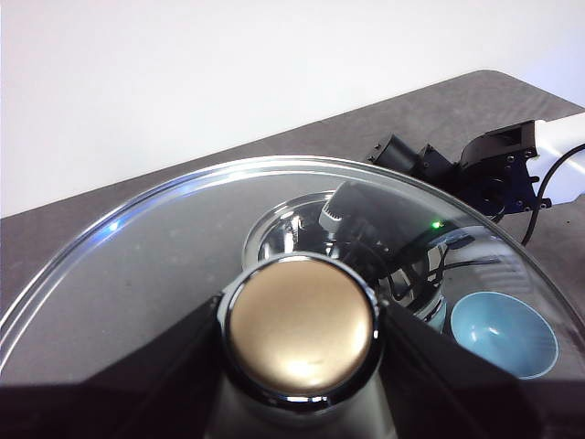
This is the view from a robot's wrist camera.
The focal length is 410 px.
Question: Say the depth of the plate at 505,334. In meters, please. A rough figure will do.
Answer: 0.50m

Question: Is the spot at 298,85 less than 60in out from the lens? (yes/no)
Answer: yes

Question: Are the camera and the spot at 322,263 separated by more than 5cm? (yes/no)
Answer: yes

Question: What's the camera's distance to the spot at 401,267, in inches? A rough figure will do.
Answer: 11in

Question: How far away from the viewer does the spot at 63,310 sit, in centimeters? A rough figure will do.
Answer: 17cm

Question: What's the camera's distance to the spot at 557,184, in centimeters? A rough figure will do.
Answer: 38cm

